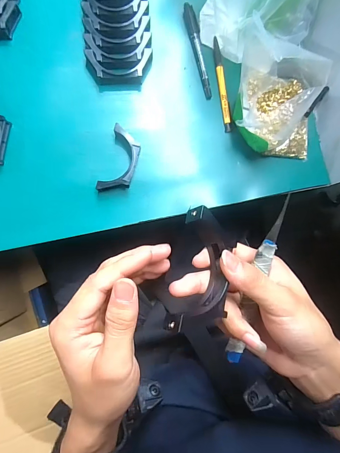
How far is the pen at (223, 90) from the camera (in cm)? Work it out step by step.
Opposite edges: (214, 36), (229, 132)
Real size across the view ≈ 14.2 cm
Apparent size = √((229 - 214)² + (132 - 36)²) = 97 px
Focal length ≈ 280 px
Distance from the camera = focal length · real size / apparent size = 280 · 14.2 / 97 = 41.0 cm
